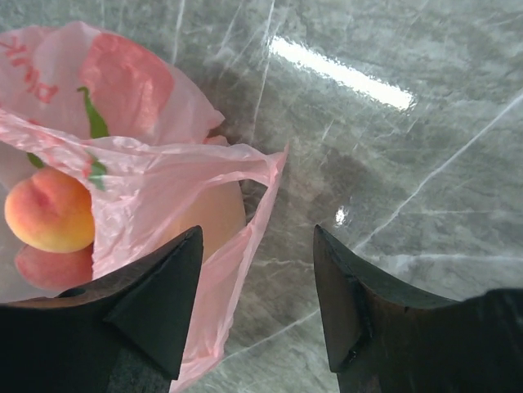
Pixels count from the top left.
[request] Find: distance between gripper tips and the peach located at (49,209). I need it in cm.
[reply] 19.9
